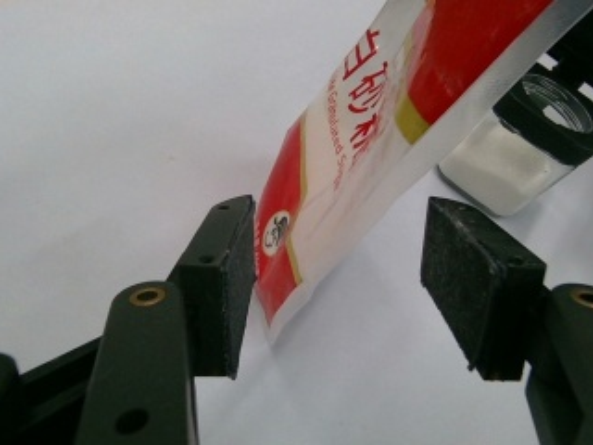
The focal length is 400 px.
(1) The point at <471, 249> or the point at <160, 236>: which one is farther away from the camera?
Solution: the point at <160, 236>
(2) The point at <484, 210> or the point at <67, 67>: which one is farther away from the camera?
Solution: the point at <484, 210>
(3) The point at <225, 395> or the point at <277, 78>: which one is farther away from the camera?
Solution: the point at <277, 78>
(4) distance from camera to the point at <243, 108>?
Solution: approximately 11.2 inches
